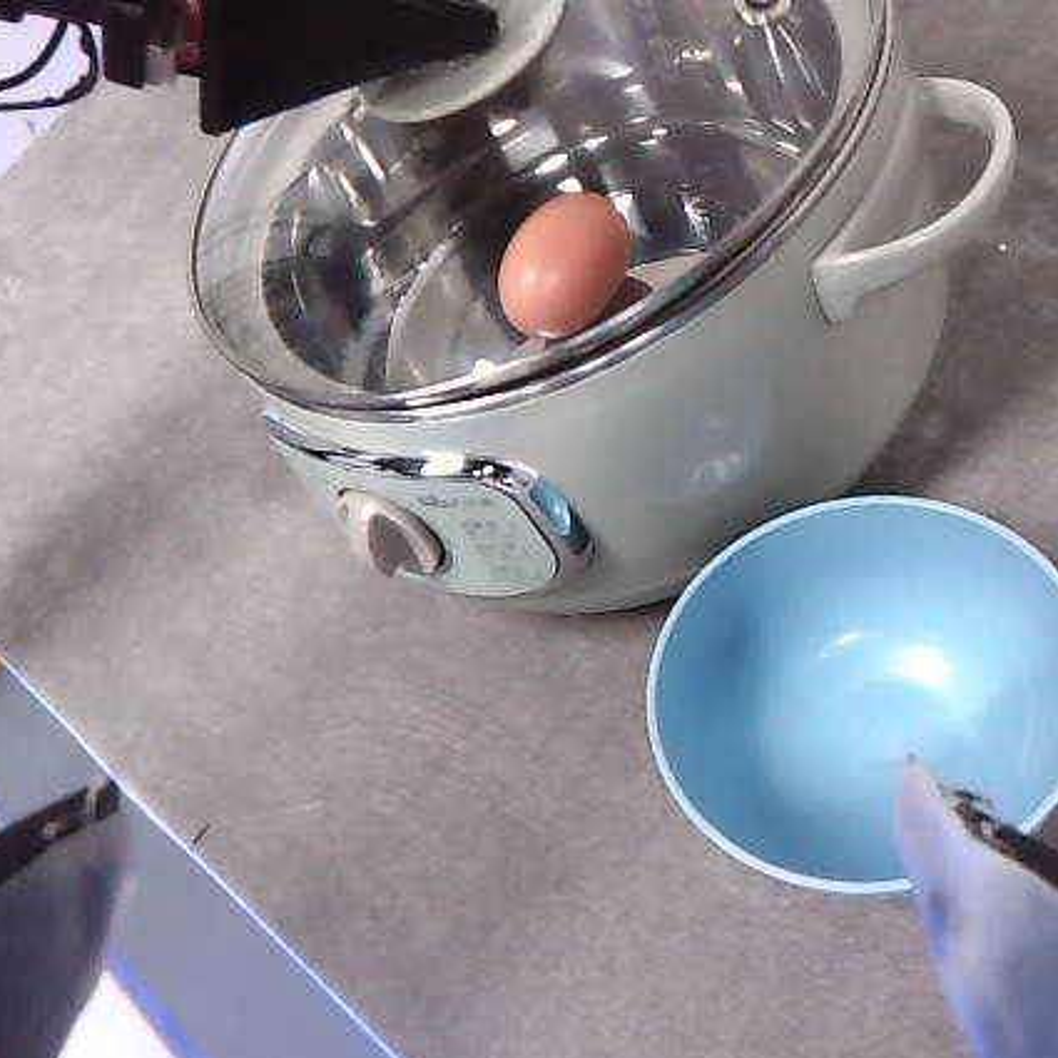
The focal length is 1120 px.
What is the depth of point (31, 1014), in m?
0.10
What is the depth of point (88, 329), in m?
0.67
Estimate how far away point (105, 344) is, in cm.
65.1
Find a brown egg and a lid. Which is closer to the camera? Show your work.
Brown egg: at (563, 267), depth ≈ 40.2 cm
Lid: at (364, 210), depth ≈ 45.5 cm
Comparison: 40.2 < 45.5
Closer: brown egg
